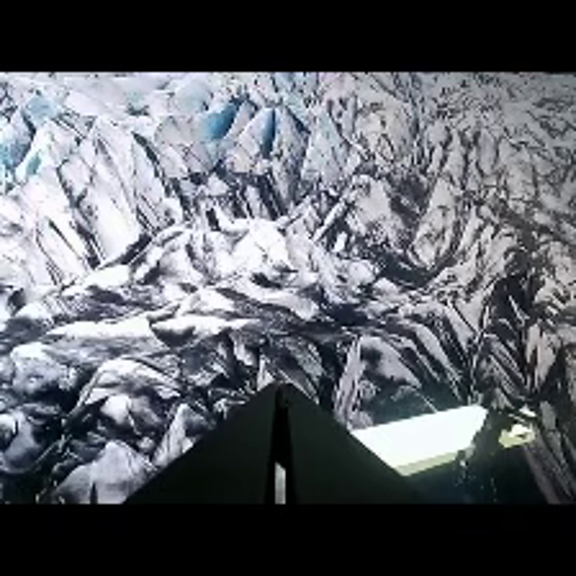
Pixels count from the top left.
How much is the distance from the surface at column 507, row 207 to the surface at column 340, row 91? 23.9 cm
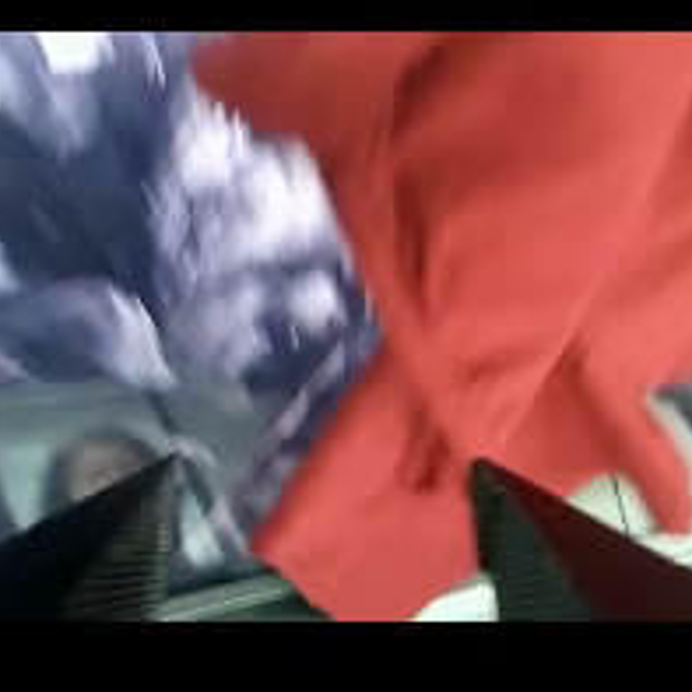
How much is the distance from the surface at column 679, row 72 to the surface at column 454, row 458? 16.2 cm
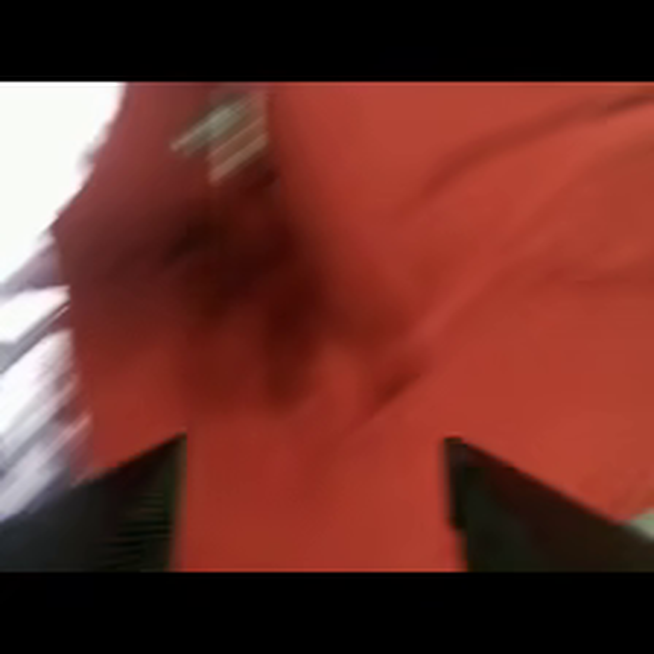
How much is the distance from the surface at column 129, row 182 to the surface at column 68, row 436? 10.4 cm
